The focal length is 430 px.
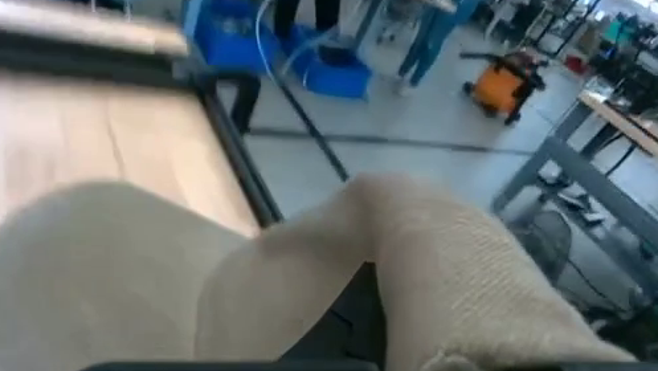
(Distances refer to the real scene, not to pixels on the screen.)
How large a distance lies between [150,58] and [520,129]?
161.08 inches

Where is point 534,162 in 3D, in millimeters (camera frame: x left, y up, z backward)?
(-1255, 141, -2568)

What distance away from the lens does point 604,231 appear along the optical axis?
2397 millimetres

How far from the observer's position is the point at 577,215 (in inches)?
94.59

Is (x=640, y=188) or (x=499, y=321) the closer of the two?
(x=499, y=321)

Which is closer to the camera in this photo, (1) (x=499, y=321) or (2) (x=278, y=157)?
(1) (x=499, y=321)

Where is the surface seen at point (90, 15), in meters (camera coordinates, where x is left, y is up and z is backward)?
(0.328, 0.234, -0.611)

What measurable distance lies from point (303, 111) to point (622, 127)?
1.656m

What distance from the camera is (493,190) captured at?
9.204ft

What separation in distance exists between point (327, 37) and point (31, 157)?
2787mm

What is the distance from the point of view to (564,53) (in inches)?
167.54

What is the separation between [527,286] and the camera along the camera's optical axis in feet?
0.242

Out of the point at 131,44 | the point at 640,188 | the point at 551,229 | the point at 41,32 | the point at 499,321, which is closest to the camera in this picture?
the point at 499,321

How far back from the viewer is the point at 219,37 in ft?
8.307

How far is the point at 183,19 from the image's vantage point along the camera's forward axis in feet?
8.342

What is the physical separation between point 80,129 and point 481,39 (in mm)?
5225

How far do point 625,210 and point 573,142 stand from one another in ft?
2.154

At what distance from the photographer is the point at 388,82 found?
3.489m

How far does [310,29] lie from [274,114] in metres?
0.930

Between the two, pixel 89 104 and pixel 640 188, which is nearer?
pixel 89 104

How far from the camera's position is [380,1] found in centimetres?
313.3

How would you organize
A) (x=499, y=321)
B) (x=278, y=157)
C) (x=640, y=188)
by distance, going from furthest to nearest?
(x=640, y=188), (x=278, y=157), (x=499, y=321)

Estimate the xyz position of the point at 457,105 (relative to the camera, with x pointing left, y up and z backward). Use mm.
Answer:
(-1153, 715, -3821)
